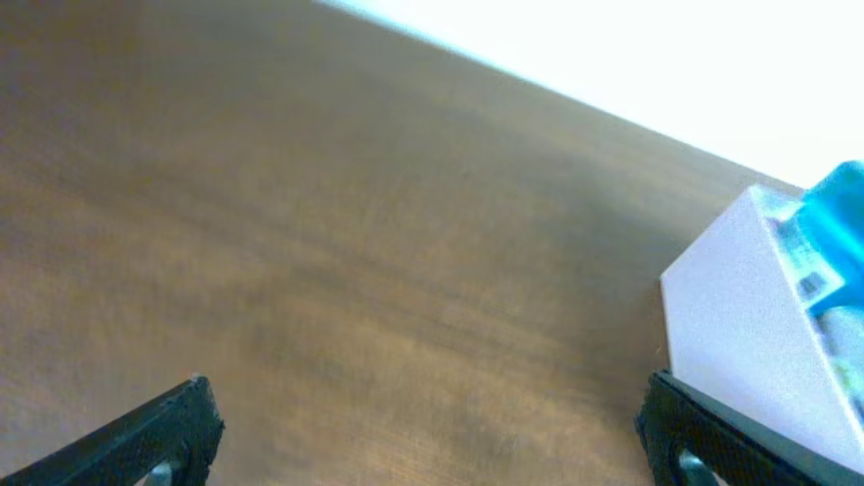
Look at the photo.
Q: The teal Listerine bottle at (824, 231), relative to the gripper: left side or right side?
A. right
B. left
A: A. right
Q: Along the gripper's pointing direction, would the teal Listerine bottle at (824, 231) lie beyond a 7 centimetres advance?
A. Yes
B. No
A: A. Yes
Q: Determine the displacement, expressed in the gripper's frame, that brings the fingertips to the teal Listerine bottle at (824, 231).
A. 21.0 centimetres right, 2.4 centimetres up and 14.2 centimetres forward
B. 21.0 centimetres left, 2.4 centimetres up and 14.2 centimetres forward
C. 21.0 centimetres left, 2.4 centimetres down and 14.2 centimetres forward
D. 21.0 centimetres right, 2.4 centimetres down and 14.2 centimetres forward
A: D. 21.0 centimetres right, 2.4 centimetres down and 14.2 centimetres forward
